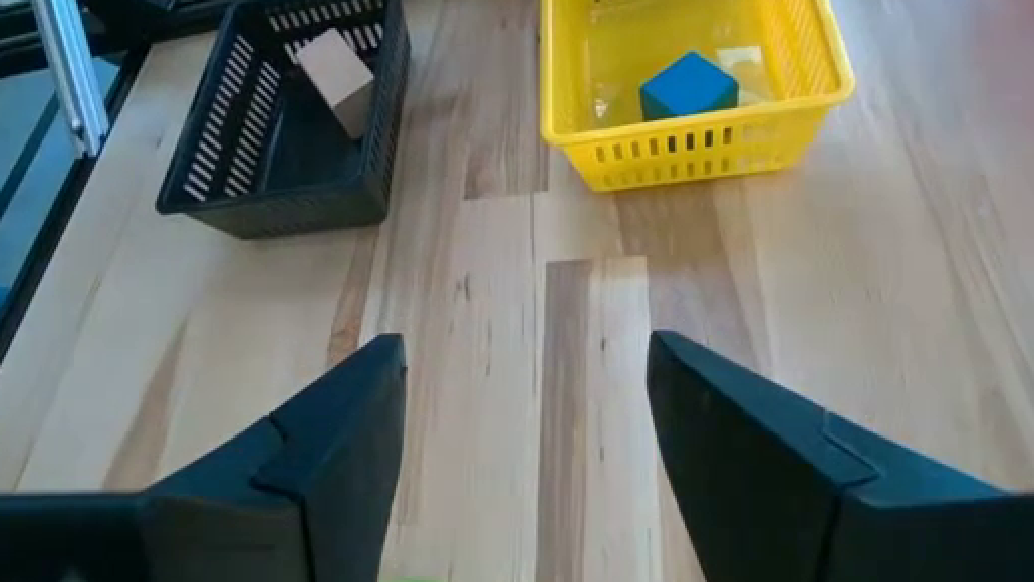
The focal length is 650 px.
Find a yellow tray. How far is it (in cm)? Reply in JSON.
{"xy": [701, 7], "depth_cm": 34.7}
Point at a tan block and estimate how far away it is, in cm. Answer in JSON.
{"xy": [336, 77], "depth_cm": 36.2}
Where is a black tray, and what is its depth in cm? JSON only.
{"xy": [290, 117], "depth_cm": 40.4}
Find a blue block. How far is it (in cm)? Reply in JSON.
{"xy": [685, 87], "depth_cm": 28.4}
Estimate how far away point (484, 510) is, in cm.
25.0
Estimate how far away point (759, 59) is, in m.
0.32
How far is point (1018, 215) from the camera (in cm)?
24.6
